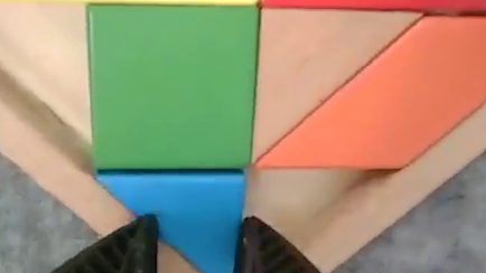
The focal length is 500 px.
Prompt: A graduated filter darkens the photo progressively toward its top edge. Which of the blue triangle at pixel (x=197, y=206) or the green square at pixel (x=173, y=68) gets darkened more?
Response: The green square.

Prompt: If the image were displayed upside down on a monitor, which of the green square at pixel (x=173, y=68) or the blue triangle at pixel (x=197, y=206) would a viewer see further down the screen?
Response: The green square.

